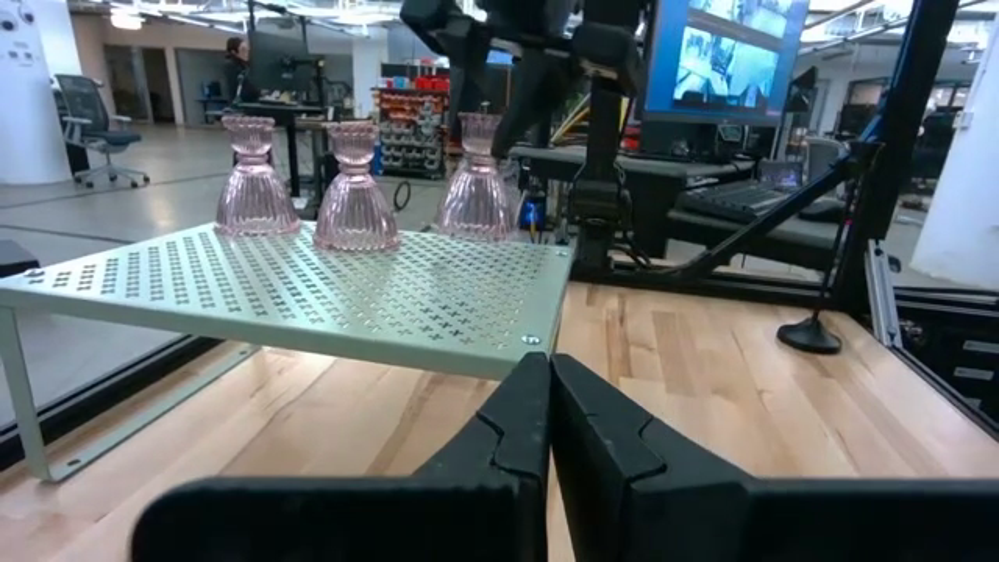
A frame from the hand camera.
* **the pale green perforated board at (x=312, y=289) approach depth from fingertips:** 18 centimetres
* **the pale green perforated board at (x=312, y=289) L/R of the fingertips:** left
